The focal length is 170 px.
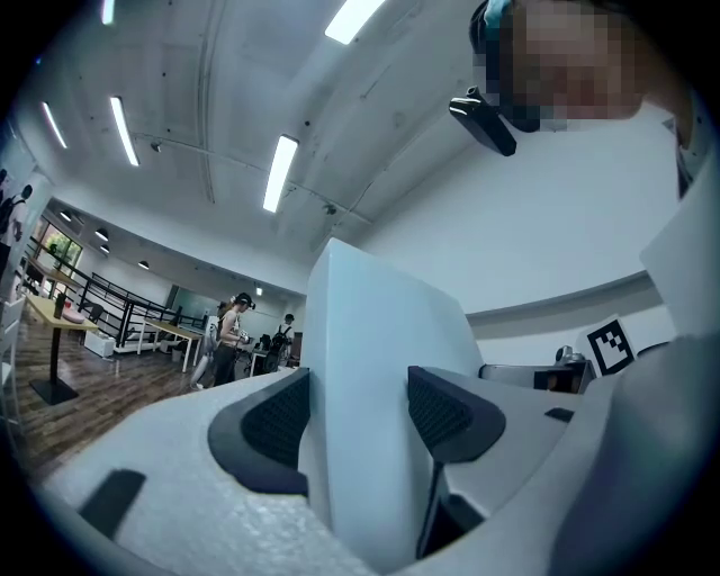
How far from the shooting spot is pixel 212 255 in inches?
100.89

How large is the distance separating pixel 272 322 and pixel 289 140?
4787 mm

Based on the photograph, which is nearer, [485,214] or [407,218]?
[485,214]

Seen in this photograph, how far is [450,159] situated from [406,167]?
1.632 ft

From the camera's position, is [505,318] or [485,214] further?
[485,214]

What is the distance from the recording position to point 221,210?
2.794m

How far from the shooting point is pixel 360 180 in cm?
214.5

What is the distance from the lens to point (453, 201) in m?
1.323

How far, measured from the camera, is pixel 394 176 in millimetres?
1814

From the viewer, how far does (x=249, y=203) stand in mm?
2809

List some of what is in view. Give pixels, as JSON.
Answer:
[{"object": "folder", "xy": [370, 360]}]

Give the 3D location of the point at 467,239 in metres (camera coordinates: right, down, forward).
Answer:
(0.825, -0.340, 1.130)

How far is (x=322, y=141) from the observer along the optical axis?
158.8 cm

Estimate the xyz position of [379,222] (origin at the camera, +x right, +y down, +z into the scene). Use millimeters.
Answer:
(317, -903, 2377)

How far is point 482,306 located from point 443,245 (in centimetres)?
60.7

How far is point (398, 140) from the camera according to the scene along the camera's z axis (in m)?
1.551

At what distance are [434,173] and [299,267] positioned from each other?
293.7 centimetres

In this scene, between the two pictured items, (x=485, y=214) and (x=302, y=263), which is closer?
(x=485, y=214)
